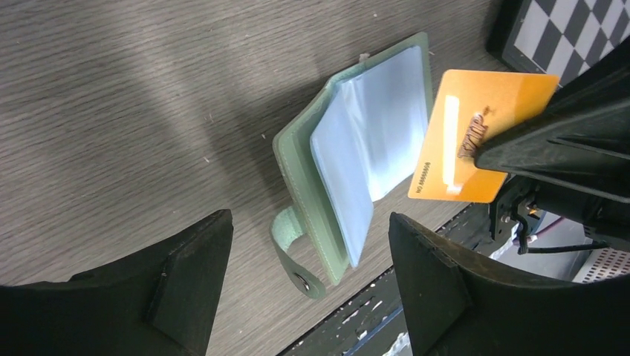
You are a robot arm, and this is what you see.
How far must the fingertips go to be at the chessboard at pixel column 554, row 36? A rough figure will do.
30 cm.
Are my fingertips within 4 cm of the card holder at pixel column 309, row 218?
Yep.
